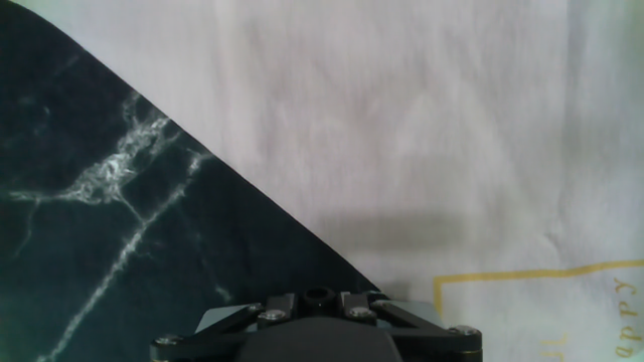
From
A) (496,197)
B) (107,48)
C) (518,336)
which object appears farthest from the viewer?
(518,336)

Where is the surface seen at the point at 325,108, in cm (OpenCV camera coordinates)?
(0.0, -4.5, 29.7)

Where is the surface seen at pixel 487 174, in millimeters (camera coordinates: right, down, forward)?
(110, -1, 309)

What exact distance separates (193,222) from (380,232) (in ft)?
0.43

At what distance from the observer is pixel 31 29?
0.928ft

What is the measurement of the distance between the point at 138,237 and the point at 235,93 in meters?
0.12

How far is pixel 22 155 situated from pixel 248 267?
0.548 ft

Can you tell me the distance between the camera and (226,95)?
29.4cm

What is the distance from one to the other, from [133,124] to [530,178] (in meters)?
0.27

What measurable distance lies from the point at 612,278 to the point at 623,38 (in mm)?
165

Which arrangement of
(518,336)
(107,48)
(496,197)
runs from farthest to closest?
(518,336) > (496,197) > (107,48)

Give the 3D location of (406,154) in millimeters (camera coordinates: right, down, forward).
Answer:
(54, -15, 305)

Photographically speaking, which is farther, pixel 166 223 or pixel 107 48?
pixel 166 223

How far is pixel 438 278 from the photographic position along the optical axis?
1.067 ft

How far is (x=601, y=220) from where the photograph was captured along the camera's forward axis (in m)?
0.32

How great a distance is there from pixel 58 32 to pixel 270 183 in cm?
16.1

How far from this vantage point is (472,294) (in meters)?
0.33

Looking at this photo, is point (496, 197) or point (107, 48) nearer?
point (107, 48)

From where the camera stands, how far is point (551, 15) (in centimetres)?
28.4

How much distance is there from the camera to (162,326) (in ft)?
1.09

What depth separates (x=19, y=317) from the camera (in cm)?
33.1

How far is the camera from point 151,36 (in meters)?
0.28

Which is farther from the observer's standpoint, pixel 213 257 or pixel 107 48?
pixel 213 257
